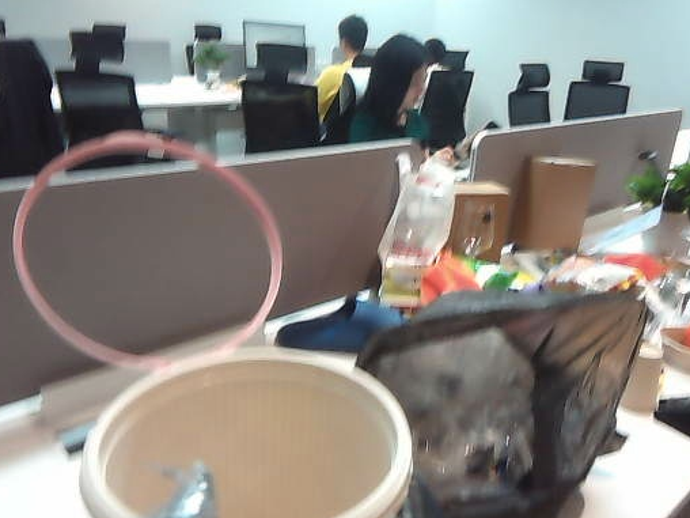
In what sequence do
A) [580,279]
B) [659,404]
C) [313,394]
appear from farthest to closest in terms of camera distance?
[580,279], [313,394], [659,404]

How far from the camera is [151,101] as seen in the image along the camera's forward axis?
160.62 inches

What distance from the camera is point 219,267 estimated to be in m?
1.05

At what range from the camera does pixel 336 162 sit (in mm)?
1147

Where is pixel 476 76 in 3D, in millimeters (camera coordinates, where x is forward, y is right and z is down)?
(5840, 1255, -1744)

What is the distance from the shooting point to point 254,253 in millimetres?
1087

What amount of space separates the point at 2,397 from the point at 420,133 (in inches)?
76.97

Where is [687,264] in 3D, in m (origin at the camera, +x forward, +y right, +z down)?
(1.430, 0.807, 0.013)

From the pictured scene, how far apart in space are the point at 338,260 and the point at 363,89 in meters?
1.35

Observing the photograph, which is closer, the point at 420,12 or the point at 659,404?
the point at 659,404

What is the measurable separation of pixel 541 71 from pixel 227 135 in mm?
2277

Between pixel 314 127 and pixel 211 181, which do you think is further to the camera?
pixel 314 127

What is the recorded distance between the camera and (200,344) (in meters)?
1.05

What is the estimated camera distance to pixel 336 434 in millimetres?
581

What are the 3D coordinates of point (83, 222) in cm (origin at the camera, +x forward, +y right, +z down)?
(87.6, -36.4, -5.1)

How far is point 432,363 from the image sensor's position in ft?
2.30

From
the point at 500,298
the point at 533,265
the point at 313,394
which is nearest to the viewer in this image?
the point at 313,394

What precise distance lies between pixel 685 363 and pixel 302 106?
288.3 centimetres

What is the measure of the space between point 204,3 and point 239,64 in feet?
3.15

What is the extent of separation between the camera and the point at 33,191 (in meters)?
0.61

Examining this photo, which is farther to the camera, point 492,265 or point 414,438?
point 492,265

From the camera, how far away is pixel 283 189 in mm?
1084

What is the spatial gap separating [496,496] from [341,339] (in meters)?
0.52
